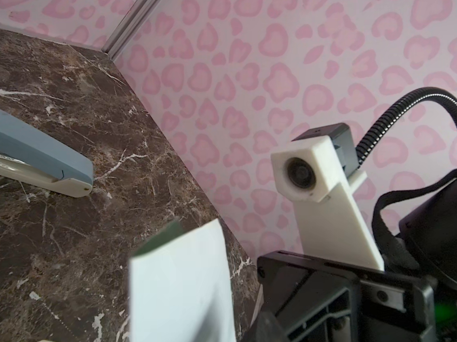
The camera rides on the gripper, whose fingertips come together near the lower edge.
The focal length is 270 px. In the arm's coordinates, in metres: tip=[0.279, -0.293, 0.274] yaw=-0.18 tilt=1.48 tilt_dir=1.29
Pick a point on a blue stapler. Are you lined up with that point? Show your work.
Blue stapler: pixel (9, 149)
Spot straight below the gripper: (208, 330)
Gap right in the picture ≈ -0.113 m
Gap up in the picture ≈ 0.234 m
Picture right, in the arm's axes = (cos(yaw), sin(yaw)) = (cos(-0.18), sin(-0.18)) = (0.984, -0.179)
Picture up, in the arm's axes = (-sin(yaw), cos(yaw)) = (0.179, 0.984)
Move = gap right × picture right + gap up × picture up = -0.113 × (0.984, -0.179) + 0.234 × (0.179, 0.984) = (-0.069, 0.250) m
Target = tip + move = (0.279, -0.293) + (-0.069, 0.250) = (0.210, -0.043) m
Distance to move = √((-0.069)² + 0.250²) = 0.259 m
Lined up (within 0.02 m)? 0.259 ≥ 0.02, so no
